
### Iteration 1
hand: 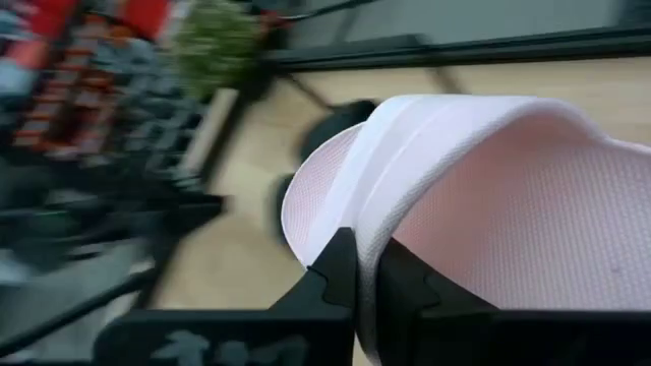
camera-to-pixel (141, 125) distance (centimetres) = 198.2
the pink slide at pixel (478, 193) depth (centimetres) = 13.7

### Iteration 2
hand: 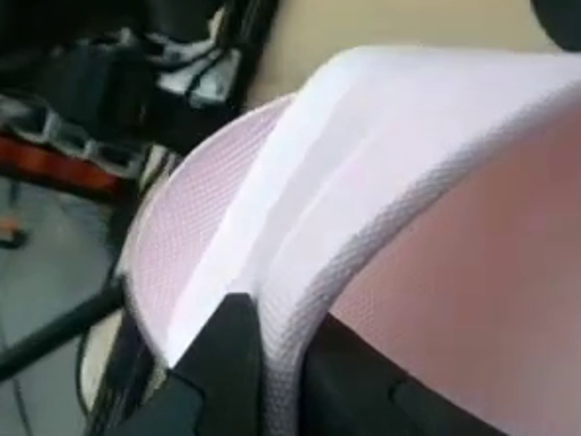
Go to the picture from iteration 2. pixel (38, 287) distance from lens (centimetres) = 349.1
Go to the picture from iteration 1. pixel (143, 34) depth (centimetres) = 194.1
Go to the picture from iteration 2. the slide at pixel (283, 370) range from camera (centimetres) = 8.5
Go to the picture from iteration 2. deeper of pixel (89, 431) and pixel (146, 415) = pixel (89, 431)
